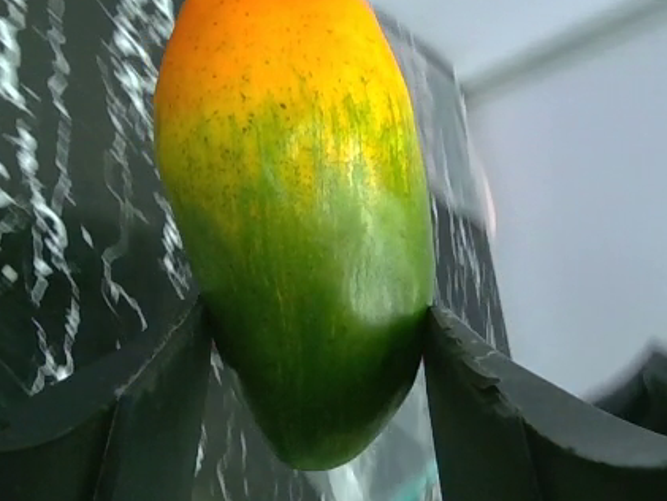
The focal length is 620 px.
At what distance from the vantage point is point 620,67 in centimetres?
90.4

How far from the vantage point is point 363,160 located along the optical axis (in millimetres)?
122

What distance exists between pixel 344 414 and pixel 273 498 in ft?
1.253

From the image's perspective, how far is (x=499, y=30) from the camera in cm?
93.0

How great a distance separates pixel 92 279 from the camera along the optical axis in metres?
0.410

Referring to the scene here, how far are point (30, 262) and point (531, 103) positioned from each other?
82.4 centimetres

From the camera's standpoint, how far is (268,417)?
0.453 ft

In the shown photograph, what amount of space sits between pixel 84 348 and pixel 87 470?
13.92 inches

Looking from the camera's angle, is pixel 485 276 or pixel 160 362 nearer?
pixel 160 362

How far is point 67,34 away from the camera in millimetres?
444

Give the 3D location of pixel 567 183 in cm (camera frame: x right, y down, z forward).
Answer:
(35.1, -10.1, 92.5)

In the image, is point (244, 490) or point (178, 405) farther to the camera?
point (244, 490)

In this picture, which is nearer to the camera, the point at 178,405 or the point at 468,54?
the point at 178,405

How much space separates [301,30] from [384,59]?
0.064 ft

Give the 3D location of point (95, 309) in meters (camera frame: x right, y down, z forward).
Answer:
(-0.157, 0.039, 0.405)

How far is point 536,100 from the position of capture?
0.980 metres

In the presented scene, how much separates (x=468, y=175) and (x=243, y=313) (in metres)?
0.850

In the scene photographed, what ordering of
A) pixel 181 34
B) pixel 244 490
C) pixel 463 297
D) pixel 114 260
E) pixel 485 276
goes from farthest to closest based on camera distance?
pixel 485 276 → pixel 463 297 → pixel 244 490 → pixel 114 260 → pixel 181 34

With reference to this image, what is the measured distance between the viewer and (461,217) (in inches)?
34.72

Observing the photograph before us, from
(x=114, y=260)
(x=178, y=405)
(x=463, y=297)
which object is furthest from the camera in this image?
(x=463, y=297)

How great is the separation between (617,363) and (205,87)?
85.2 cm

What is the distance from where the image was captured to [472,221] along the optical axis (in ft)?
2.980

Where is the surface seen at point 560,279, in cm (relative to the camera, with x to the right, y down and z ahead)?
(33.1, 4.2, 90.7)
